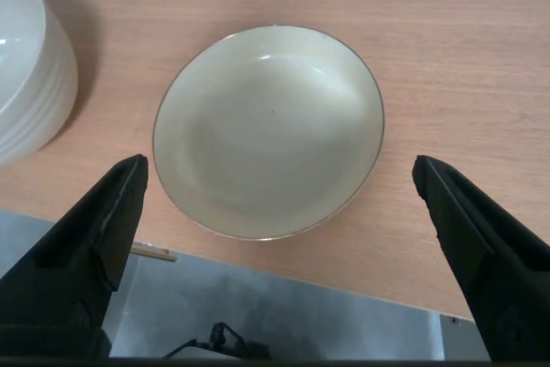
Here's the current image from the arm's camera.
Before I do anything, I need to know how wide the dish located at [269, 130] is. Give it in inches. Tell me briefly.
In reality, the dish located at [269, 130] is 5.8 inches wide.

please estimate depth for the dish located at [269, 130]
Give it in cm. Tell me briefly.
Relative to the camera, the dish located at [269, 130] sits at a depth of 22.9 centimeters.

